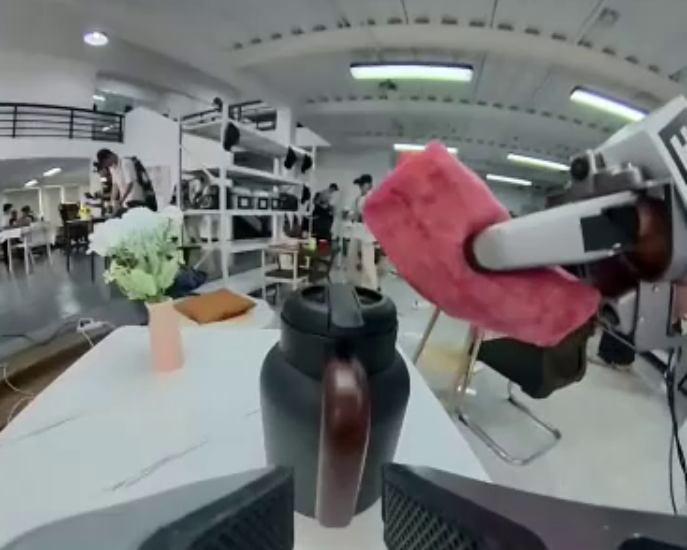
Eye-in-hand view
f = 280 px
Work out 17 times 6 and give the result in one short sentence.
17 times 6 is 102.

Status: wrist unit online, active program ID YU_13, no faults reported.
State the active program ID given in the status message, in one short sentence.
The active program ID is YU_13.

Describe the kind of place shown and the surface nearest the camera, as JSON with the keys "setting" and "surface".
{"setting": "large indoor workspace", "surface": "white table with faint grey veins"}

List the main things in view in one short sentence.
In view are a black jug with a brown handle, a vase of pale flowers, a pink cloth held by a robot gripper, shelves, chairs and some people.

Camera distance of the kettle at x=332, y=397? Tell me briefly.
Its depth is about 0.13 m.

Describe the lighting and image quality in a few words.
Bright overhead lights, wide-angle distortion, slightly soft.

